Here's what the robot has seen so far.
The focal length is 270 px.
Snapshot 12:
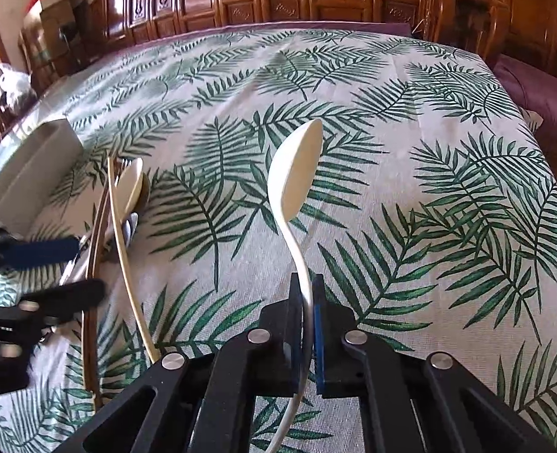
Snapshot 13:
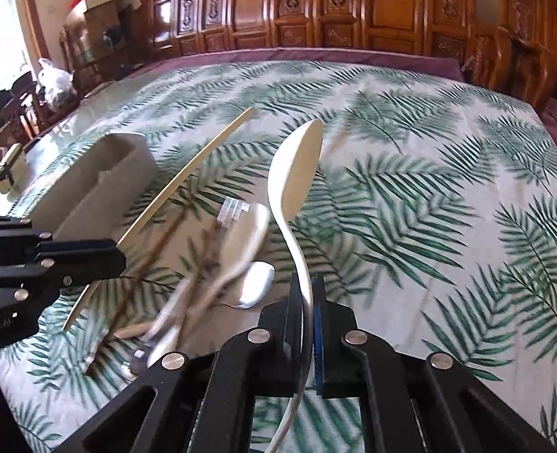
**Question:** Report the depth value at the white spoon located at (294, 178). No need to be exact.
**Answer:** 5 inches.

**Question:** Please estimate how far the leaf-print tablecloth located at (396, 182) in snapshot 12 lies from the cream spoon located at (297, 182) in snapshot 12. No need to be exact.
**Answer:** 3 inches.

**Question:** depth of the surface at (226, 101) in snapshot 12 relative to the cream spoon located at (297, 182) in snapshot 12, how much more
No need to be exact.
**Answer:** 6 inches.

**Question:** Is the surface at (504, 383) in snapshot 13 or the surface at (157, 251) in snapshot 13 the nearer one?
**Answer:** The surface at (504, 383) in snapshot 13.

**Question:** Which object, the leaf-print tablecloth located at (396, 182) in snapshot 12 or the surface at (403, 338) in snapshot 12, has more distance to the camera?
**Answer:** The leaf-print tablecloth located at (396, 182) in snapshot 12.

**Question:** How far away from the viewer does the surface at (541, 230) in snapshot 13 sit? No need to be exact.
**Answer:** 7 inches.

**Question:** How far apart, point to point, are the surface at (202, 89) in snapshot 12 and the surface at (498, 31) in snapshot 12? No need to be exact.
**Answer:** 24 inches.

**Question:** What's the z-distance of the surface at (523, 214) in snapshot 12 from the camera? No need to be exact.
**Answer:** 6 inches.

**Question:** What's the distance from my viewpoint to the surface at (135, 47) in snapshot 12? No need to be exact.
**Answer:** 45 inches.

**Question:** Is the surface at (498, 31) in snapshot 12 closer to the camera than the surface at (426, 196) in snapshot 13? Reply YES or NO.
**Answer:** NO.

